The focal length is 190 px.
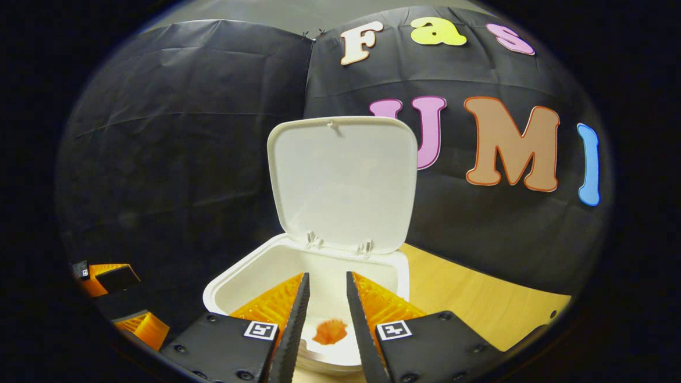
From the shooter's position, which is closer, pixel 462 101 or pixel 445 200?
pixel 462 101

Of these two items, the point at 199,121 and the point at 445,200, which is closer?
the point at 445,200

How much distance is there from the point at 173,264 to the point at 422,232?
1.333 meters

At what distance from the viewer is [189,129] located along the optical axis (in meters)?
0.737

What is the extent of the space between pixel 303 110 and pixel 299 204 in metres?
0.992

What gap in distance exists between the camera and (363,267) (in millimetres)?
255

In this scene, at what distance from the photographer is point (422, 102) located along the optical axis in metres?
0.578

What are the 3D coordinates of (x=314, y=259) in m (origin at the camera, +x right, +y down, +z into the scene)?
(-0.039, 0.120, 0.280)

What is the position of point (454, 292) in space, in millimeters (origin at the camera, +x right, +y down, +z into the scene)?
(359, 332, 430)

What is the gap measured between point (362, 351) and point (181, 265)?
124.6cm

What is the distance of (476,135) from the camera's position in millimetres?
487

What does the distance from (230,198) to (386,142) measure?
3.466ft

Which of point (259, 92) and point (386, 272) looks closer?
point (386, 272)

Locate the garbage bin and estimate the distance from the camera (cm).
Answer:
[232, 283], 19.4 cm

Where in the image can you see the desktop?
(472, 305)

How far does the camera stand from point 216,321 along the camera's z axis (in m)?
0.052

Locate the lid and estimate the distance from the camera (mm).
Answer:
(343, 183), 236 mm

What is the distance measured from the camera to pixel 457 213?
1.971 feet

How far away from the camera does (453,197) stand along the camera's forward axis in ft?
1.977

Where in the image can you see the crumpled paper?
(330, 332)

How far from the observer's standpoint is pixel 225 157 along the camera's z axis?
91.5cm
